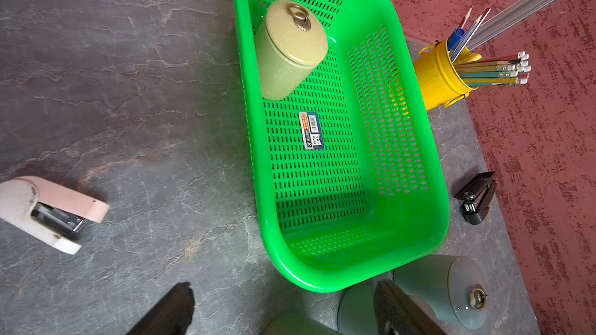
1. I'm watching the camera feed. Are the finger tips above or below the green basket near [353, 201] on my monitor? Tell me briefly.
The finger tips appear below the green basket near [353, 201] in the photo.
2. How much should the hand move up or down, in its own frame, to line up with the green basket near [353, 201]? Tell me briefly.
Shift 125 mm down.
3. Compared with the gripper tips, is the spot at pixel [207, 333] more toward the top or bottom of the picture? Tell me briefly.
The spot at pixel [207, 333] is closer to the bottom edge than the gripper tips.
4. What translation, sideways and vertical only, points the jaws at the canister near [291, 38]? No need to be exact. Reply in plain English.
Needs 9 mm right and 85 mm up to point at the canister near [291, 38].
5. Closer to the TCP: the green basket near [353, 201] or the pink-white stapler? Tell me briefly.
That would be the pink-white stapler.
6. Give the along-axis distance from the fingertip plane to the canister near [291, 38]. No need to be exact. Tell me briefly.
211 mm.
